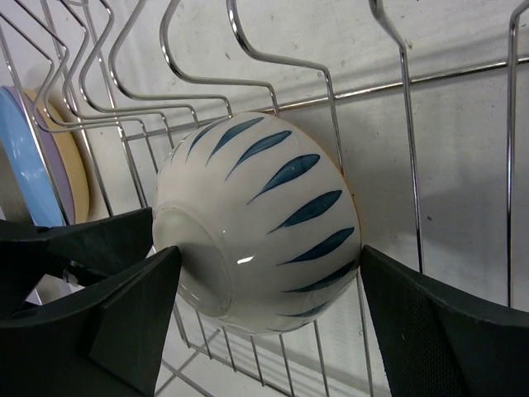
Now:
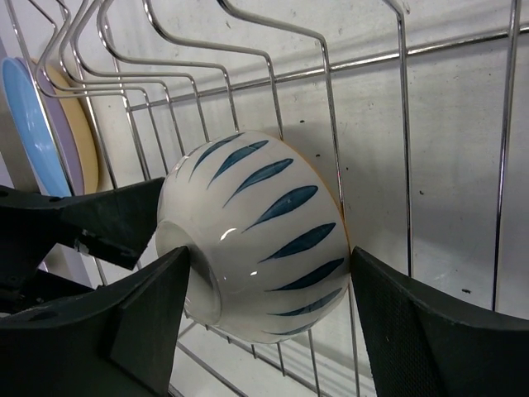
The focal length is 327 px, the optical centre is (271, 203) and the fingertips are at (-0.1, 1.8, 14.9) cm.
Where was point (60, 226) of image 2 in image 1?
[47, 257]
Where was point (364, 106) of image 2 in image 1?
[368, 132]
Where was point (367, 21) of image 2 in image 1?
[369, 55]
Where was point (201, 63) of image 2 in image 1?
[202, 94]
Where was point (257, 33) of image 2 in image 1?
[258, 65]
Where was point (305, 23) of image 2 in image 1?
[308, 56]
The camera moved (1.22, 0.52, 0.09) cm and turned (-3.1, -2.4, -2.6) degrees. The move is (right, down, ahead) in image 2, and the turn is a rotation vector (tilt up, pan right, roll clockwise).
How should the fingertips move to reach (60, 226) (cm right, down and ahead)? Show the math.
Same point in image 1: (47, 257)
Lens distortion: small
Without the rotation = (47, 257) rotated by (3.1, 2.4, 2.6) degrees = (66, 228)
Disparity in x = 66 − 60 = 6 px, too small to triangulate
Depth ≈ 20.3 cm
Right of the camera ≈ -13.3 cm
Down from the camera ≈ 1.4 cm
Offset = (right, down, depth) − fingertips = (-13.3, 1.4, 20.3) − (-0.1, 1.8, 14.9) = (-13.2, -0.4, 5.4) cm
Would the fingertips close on that exact spot? no
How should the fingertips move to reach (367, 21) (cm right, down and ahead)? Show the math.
Same point in image 1: (369, 55)
Lens distortion: small
Without the rotation = (369, 55) rotated by (3.1, 2.4, 2.6) degrees = (394, 36)
Disparity in x = 394 − 367 = 27 px
Pixels from centre = 394 − 271 = 123 px
Depth = (focal length × move right − pixels from centre × move ahead) / disparity = (327 × 1.22 − 123 × 0.09) / 27 = (398.94 − 11.07) / 27 = 387.87 / 27 = 14.4 cm
Right of the camera = (x − centre x) × depth / focal length = (367 − 271) × 14.4 / 327 = 4.2 cm
Down from the camera = (y − centre y) × depth / focal length = (21 − 203) × 14.4 / 327 = -8.0 cm
Offset = (right, down, depth) − fingertips = (4.2, -8.0, 14.4) − (-0.1, 1.8, 14.9) = (4.3, -9.8, -0.5) cm
Would the fingertips close on that exact spot? no
